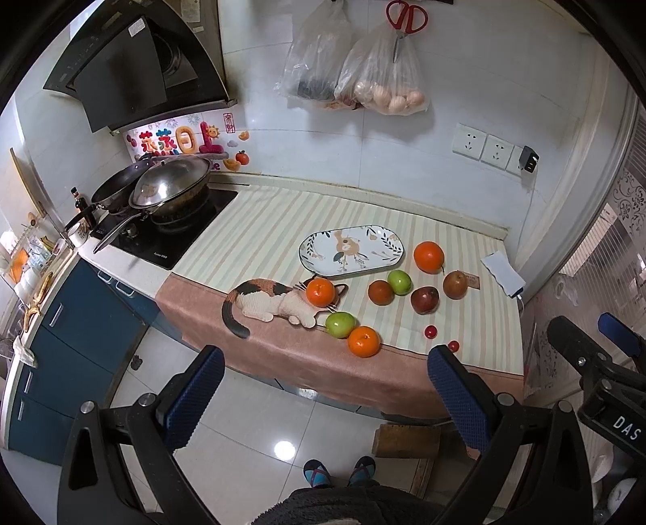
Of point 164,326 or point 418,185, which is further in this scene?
point 164,326

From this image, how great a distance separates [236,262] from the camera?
25.60 inches

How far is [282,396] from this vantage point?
44.34 inches

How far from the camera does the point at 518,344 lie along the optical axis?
47.4 centimetres

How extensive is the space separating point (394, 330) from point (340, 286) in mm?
167

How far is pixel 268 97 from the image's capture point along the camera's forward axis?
2.002 ft

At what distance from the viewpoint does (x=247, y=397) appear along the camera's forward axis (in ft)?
3.67

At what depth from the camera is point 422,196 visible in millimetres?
735

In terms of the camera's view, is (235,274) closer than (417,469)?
Yes

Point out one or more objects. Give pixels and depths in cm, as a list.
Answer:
- green apple (340,324): 48.7 cm
- dark red apple (424,300): 50.9 cm
- orange (320,292): 53.5 cm
- striped cloth (259,226): 74.1 cm
- oval plate (351,250): 66.4 cm
- brown-red fruit (380,292): 53.9 cm

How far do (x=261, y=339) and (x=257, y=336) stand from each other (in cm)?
1.1

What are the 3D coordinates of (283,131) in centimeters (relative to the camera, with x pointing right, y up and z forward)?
(-13.3, 46.4, 70.0)

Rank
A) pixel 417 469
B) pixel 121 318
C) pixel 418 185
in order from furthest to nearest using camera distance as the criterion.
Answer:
pixel 121 318, pixel 417 469, pixel 418 185

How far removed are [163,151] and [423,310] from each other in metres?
1.24

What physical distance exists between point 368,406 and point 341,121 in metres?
0.81

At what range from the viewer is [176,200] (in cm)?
63.6

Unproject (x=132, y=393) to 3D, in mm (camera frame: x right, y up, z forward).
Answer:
(-1182, -733, 1048)

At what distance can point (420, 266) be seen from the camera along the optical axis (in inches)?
23.99
